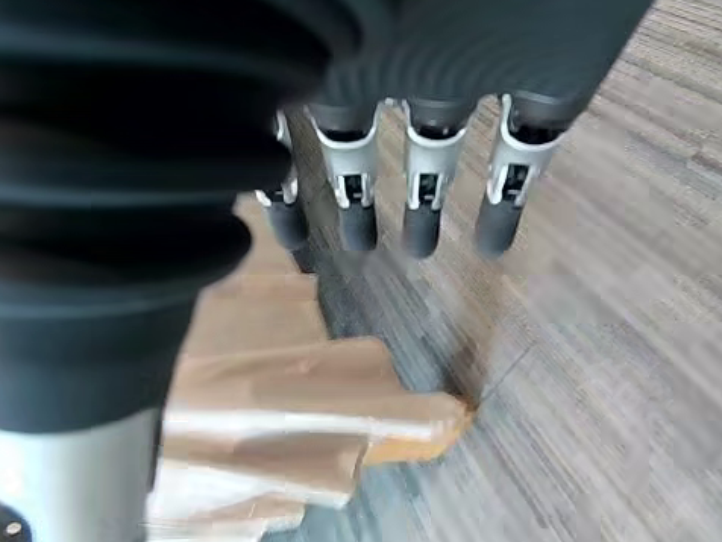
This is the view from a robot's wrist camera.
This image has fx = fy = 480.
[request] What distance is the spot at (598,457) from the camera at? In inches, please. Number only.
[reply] 22.5
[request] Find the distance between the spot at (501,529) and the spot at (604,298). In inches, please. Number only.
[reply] 13.9
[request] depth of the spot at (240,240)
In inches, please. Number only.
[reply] 3.1
